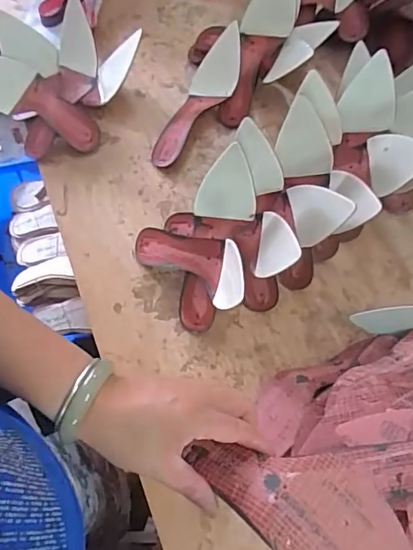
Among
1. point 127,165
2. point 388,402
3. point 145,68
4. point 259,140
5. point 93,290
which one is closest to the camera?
point 388,402

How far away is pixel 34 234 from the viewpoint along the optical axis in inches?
58.07

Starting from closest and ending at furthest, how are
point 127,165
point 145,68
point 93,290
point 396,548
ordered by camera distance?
point 396,548 < point 93,290 < point 127,165 < point 145,68

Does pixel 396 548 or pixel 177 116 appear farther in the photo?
pixel 177 116

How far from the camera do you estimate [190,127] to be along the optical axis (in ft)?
2.87

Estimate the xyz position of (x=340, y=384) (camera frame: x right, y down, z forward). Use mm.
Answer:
(156, 129, 583)

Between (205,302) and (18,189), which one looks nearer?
(205,302)

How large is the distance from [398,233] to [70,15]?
0.64m

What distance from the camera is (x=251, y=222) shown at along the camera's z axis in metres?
0.71

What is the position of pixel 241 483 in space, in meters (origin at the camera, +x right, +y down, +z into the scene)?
(0.025, 0.152, 0.354)

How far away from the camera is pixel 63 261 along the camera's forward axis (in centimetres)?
136.5

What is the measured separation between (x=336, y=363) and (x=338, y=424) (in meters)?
0.15

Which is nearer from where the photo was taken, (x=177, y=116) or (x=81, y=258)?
(x=81, y=258)

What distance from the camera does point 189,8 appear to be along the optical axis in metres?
1.04

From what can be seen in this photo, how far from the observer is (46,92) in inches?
33.71

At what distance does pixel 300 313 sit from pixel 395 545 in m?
0.40

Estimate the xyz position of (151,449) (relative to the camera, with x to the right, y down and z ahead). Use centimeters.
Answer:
(-4.0, 12.6, 35.2)

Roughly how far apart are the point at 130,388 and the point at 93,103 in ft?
2.16

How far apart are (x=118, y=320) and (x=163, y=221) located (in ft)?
0.57

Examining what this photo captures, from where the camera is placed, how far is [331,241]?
762 millimetres

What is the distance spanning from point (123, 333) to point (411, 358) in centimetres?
38.4

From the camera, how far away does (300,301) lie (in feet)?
2.42

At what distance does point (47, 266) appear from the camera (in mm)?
1373
